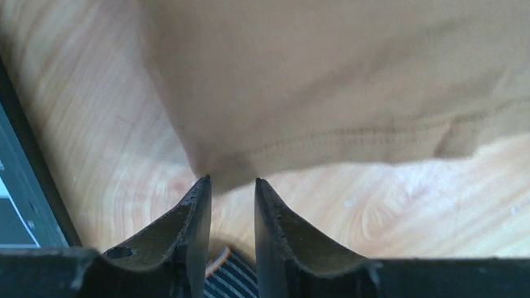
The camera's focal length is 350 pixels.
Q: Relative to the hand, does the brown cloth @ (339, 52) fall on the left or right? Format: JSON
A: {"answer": "right"}
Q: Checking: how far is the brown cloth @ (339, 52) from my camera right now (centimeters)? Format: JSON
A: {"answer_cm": 12.2}
